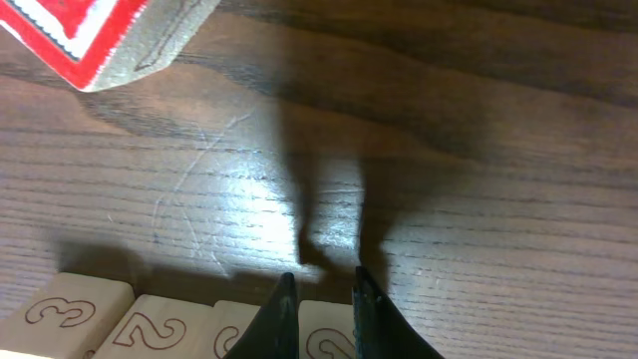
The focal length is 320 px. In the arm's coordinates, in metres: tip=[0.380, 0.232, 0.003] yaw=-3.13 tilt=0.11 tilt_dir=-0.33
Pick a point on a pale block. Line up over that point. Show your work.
Pale block: pixel (58, 328)
Where the gripper would land: (319, 271)
Error right in the image ≈ -0.077 m
Error up in the image ≈ -0.011 m
Image right, in the arm's axes = (cos(yaw), sin(yaw)) = (cos(-3.13), sin(-3.13)) = (-1.000, -0.012)
Image up, in the arm's axes = (-sin(yaw), cos(yaw)) = (0.012, -1.000)
Move = error right × image right + error up × image up = -0.077 × (-1.000, -0.012) + (-0.011) × (0.012, -1.000) = (0.077, 0.012) m
Target = tip + move = (0.380, 0.232) + (0.077, 0.012) = (0.457, 0.244) m
Length of the move = √(0.077² + 0.012²) = 0.078 m
Already lined up (within 0.02 m)? 0.078 ≥ 0.02, so no
